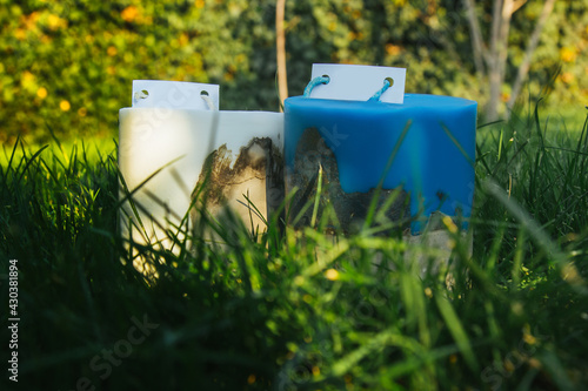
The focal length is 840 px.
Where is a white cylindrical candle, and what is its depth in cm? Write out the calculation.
Location: (182, 164)
Endpoints: (124, 177), (282, 148)
Size in the image = √((282 - 124)² + (177 - 148)²) = 161 px
True size ≈ 9.0 cm
Depth = focal length × true size / size in the image = 840 × 9.0 / 161 = 47.0 cm
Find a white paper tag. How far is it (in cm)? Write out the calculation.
Location: (359, 82)
Endpoints: (312, 78), (403, 85)
Size in the image = √((403 - 312)² + (85 - 78)²) = 91 px
True size ≈ 4.9 cm
Depth = focal length × true size / size in the image = 840 × 4.9 / 91 = 45.2 cm
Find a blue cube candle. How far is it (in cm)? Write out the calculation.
Location: (374, 143)
Endpoints: (285, 141), (473, 160)
Size in the image = √((473 - 285)² + (160 - 141)²) = 189 px
True size ≈ 9.5 cm
Depth = focal length × true size / size in the image = 840 × 9.5 / 189 = 42.2 cm
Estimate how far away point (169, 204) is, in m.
0.465
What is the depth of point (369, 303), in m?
0.373
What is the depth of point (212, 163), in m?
0.469
